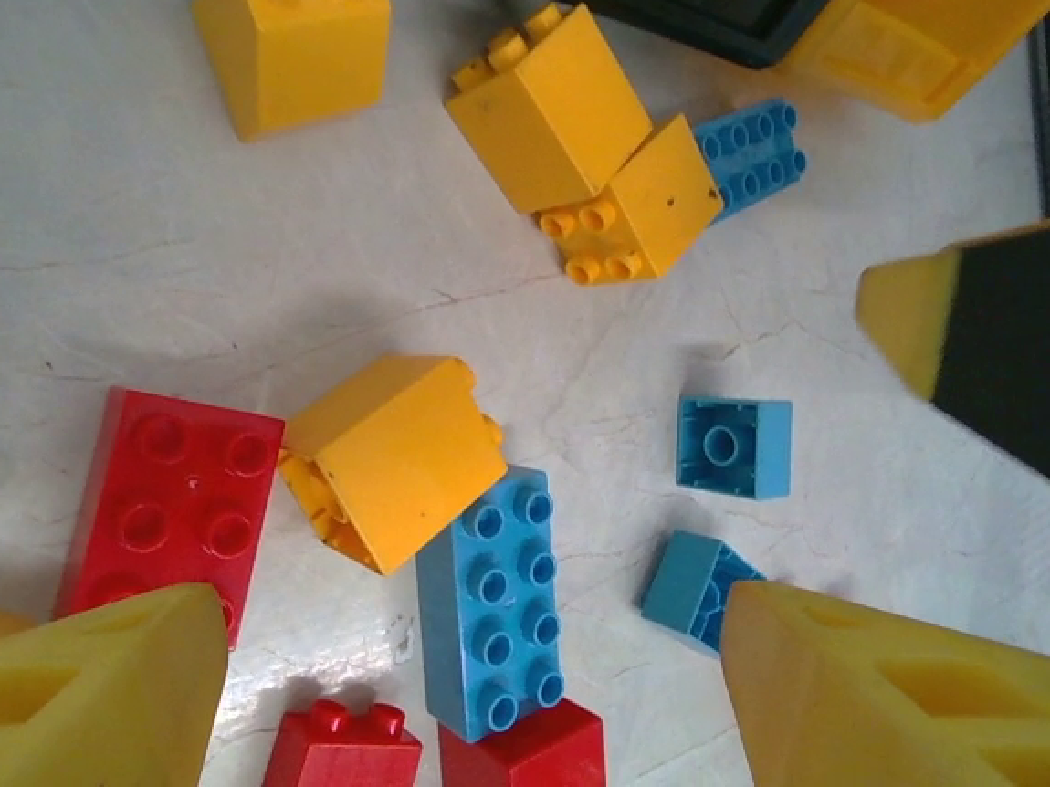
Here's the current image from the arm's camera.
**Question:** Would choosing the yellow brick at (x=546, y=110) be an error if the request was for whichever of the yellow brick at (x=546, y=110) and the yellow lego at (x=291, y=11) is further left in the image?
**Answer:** yes

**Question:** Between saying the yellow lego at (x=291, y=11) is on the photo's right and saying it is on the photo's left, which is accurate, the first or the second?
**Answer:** the second

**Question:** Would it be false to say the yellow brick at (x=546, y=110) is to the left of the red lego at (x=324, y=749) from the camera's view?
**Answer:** yes

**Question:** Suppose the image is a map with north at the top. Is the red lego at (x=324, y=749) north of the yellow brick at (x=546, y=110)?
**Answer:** no

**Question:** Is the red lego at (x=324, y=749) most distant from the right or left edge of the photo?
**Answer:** right

